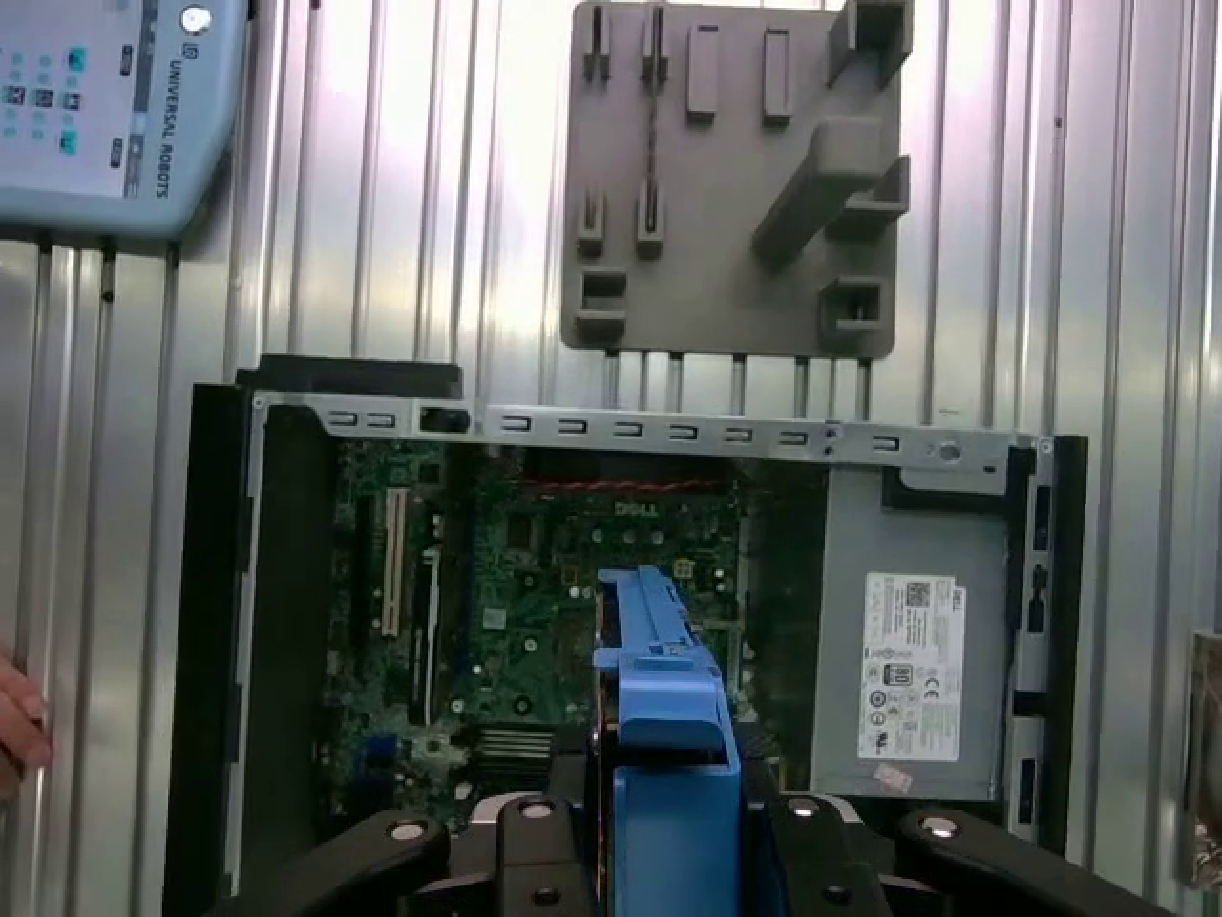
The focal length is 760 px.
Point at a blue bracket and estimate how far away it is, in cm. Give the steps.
Position in the image: (676, 782)
Edges: (620, 747), (734, 738)
Apparent span = sqrt((734 - 620)**2 + (747 - 738)**2) = 114 px
Physical span ~ 2.0 cm
Distance from the camera = focal length * physical span / apparent span = 760 * 2.0 / 114 = 13.3 cm
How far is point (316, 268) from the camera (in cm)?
47.5
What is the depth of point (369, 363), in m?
0.333
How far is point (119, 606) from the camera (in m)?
0.471
